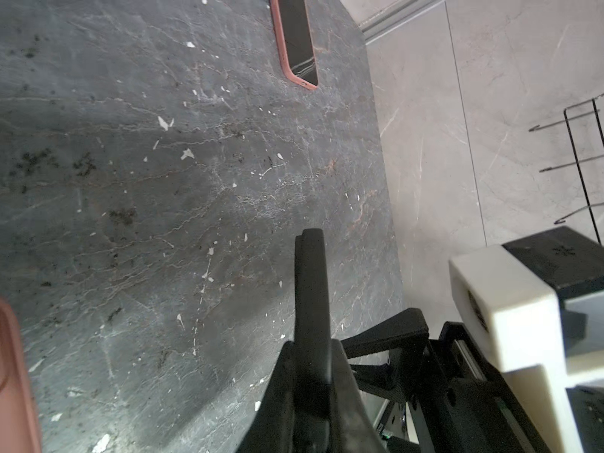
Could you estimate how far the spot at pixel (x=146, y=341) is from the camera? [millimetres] approx. 161 millimetres
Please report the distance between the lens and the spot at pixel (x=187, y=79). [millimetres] approx. 202 millimetres
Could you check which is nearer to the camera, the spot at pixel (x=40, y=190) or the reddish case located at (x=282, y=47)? the spot at pixel (x=40, y=190)
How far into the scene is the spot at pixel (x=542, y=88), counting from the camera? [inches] approx. 18.4 inches
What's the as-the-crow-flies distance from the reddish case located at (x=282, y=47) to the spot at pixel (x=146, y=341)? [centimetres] approx. 31.5 centimetres
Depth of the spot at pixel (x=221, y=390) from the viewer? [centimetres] approx. 19.7 centimetres
